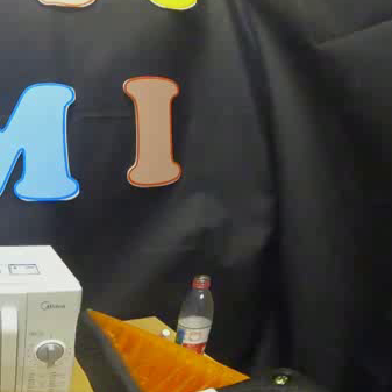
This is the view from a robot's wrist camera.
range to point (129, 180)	89.3 cm
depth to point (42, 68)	79.7 cm
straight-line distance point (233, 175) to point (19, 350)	68.9 cm
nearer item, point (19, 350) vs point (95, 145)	point (19, 350)
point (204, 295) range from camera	62.8 cm
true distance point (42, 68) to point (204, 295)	66.8 cm
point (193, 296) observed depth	62.9 cm
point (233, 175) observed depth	97.5 cm
